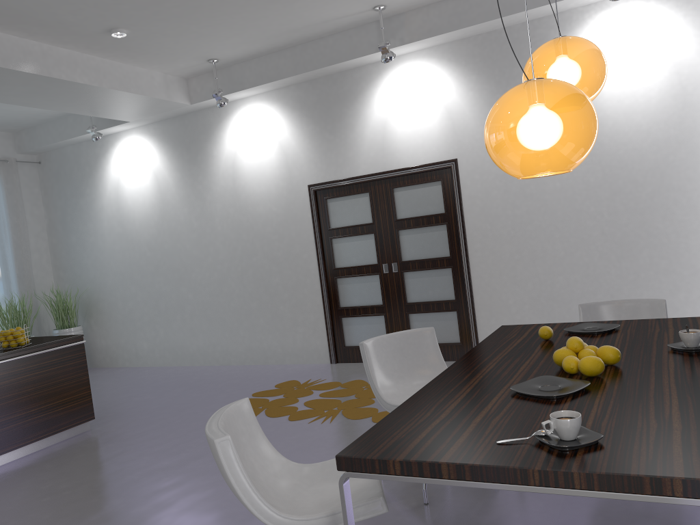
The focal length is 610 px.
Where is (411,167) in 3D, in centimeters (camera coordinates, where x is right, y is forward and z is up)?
(63, 629, 98)

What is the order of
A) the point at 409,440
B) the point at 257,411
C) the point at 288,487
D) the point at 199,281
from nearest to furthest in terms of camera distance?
1. the point at 409,440
2. the point at 288,487
3. the point at 257,411
4. the point at 199,281

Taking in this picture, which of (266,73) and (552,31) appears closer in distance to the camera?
(552,31)

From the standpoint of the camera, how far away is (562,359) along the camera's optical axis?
7.78 ft

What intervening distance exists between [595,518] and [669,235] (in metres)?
3.32

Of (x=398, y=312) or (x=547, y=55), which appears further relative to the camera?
(x=398, y=312)

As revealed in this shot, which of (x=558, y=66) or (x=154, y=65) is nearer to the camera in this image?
(x=558, y=66)

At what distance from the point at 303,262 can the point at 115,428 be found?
2.70 meters

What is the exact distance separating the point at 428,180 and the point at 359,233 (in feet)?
3.19

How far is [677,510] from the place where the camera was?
2.73 m

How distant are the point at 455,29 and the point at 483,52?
0.39 m

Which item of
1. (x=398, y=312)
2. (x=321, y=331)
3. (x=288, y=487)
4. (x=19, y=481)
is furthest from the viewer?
(x=321, y=331)

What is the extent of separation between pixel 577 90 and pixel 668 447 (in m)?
1.06

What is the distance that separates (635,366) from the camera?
2299 millimetres

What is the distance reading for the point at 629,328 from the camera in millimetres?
3017

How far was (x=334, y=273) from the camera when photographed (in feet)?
22.5

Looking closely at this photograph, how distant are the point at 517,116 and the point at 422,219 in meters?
4.47

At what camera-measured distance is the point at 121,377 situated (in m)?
7.75

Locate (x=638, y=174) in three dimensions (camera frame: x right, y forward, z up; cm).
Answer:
(254, 534, 77)

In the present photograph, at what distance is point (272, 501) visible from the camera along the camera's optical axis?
7.10ft

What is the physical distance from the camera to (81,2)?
476 cm

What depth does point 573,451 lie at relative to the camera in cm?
157

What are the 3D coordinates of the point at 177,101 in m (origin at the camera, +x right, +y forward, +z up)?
(-1.99, 6.97, 1.85)
